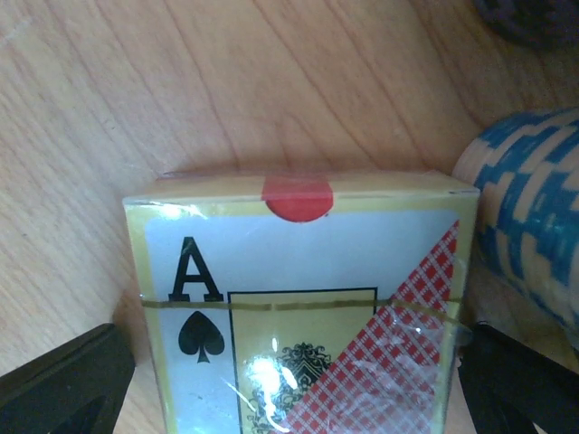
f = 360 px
1. At what distance from the camera does the spot at column 560, row 209 appear in cm? Roughly is fine. Use a full sentence.
The spot at column 560, row 209 appears at a camera distance of 5 cm.
2. Give the depth of the spot at column 355, row 161 relative to the camera. [cm] Roughly is fine. Use a full sentence.
The distance from the camera to the spot at column 355, row 161 is 8 cm.
3. Find the distance between the spot at column 457, row 316 and the camera. [cm] Roughly is fine. Use a full sentence.
The camera's distance to the spot at column 457, row 316 comes out to 7 cm.
4. Distance of the spot at column 170, row 127 from the lens in cm? Roughly is fine. Use a full sentence.
As far as I can tell, the spot at column 170, row 127 is 8 cm from the camera.
5. So how far away from us is the spot at column 199, row 199 in this picture in cm? Roughly is fine. Use a full sentence.
As far as I can tell, the spot at column 199, row 199 is 6 cm from the camera.
6. At what distance from the camera does the spot at column 370, row 227 appear in cm? Roughly is fine. Use a full sentence.
Measured from the camera, the spot at column 370, row 227 is 6 cm away.
7. Along the viewing direction, how far away is the spot at column 489, row 382 in cm? Roughly is fine. Use a full sentence.
Seen from the camera, the spot at column 489, row 382 lies at a depth of 8 cm.
8. How long would a straight line from the spot at column 355, row 161 to the spot at column 457, row 316 be in cm? Roughly is fine. Use a full sentence.
Taking depth into account, the spot at column 355, row 161 and the spot at column 457, row 316 are 4 cm apart.
